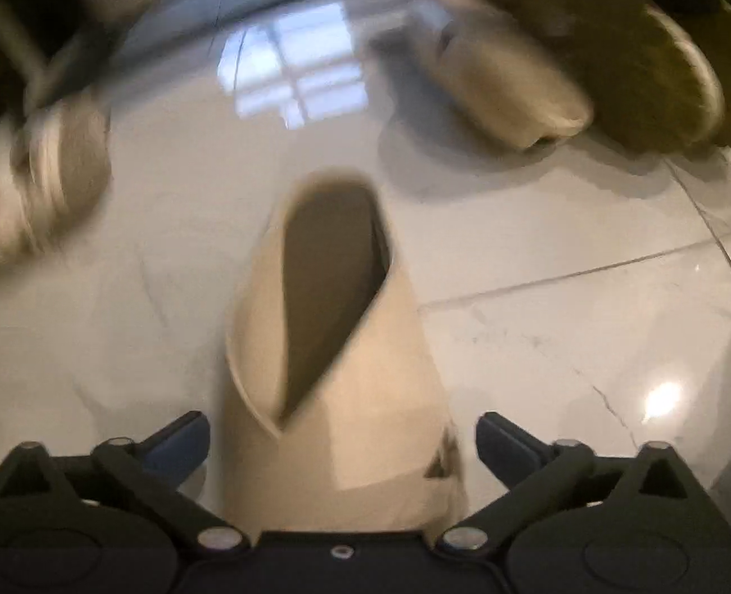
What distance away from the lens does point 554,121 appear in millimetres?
190

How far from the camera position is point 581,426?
15.0 centimetres

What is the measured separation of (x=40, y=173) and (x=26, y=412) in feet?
0.58

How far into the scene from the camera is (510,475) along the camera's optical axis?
10.3 cm

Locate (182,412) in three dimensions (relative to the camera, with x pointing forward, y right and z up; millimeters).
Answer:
(191, -92, -57)

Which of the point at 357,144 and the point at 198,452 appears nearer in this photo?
the point at 198,452

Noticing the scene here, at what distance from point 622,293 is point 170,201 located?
29.0 cm

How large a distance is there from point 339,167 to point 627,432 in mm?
212

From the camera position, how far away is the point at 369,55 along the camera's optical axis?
31.7cm

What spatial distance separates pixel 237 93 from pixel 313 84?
76 mm

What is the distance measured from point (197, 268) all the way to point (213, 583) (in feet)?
0.71

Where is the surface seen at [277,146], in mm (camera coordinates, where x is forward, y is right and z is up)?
(276, -60, 105)

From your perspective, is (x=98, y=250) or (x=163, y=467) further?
(x=98, y=250)

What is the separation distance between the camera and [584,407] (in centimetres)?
15.3

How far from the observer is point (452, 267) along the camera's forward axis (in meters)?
0.20

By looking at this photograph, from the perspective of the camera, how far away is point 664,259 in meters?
0.17

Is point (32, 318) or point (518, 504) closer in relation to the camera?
point (518, 504)

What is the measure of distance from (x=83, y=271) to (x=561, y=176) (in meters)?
0.33

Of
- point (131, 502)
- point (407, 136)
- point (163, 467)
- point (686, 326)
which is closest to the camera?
point (131, 502)

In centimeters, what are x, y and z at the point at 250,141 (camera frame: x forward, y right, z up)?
(28.6, -8.3, 11.5)

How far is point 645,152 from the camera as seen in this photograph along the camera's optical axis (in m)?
0.21

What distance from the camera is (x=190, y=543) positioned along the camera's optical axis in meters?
0.05

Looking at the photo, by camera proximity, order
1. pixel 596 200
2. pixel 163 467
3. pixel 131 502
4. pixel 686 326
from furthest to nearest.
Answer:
pixel 596 200, pixel 686 326, pixel 163 467, pixel 131 502
